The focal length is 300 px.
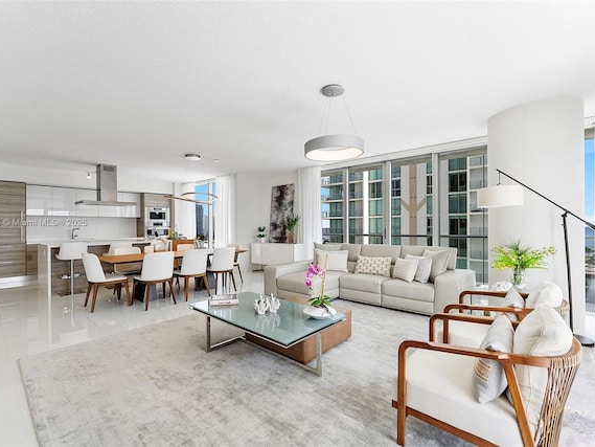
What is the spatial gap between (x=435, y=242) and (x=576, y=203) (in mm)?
2387

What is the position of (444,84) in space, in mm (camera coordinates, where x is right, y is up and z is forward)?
(1407, 1331, 2931)

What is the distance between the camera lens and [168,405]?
6.61ft

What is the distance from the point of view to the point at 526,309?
7.07ft

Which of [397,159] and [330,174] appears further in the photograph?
[330,174]

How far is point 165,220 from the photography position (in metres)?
8.68

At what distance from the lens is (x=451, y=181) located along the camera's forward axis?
553 centimetres

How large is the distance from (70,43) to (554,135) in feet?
15.2

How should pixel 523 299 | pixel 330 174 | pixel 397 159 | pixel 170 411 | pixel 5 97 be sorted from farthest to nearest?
pixel 330 174 > pixel 397 159 > pixel 5 97 > pixel 523 299 > pixel 170 411

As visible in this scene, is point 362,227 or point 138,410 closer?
point 138,410

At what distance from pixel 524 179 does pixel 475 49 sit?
1.94 meters

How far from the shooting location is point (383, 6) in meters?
1.84

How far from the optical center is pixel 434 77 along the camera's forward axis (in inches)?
110

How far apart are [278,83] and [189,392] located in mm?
2685

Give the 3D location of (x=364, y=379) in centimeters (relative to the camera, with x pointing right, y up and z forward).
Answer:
(52, -122, 237)

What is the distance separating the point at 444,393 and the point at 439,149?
4738 mm

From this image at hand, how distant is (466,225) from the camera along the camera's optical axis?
5402 mm

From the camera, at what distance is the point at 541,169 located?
137 inches

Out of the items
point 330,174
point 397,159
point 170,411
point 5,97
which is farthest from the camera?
point 330,174

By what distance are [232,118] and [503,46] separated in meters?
2.76

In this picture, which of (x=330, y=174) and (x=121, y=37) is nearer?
(x=121, y=37)

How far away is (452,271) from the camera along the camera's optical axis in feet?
14.3

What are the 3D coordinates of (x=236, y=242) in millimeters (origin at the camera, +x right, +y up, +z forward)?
(-1602, -496, 7844)
